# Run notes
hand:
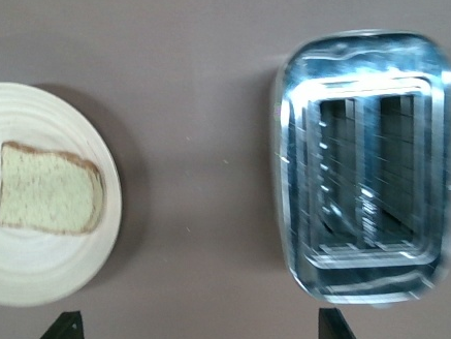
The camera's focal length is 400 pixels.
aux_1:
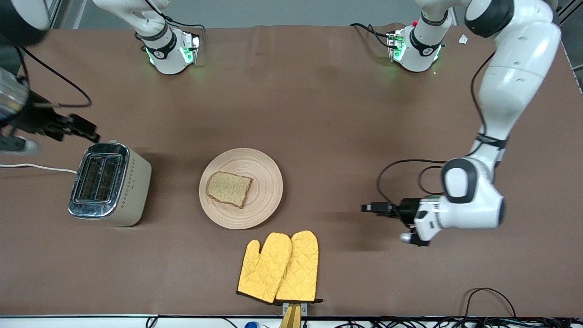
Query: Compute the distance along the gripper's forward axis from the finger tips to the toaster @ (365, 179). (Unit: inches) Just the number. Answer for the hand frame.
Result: 8.2
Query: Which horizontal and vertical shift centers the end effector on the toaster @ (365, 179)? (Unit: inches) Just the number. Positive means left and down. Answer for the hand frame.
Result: (-5.5, -1.1)
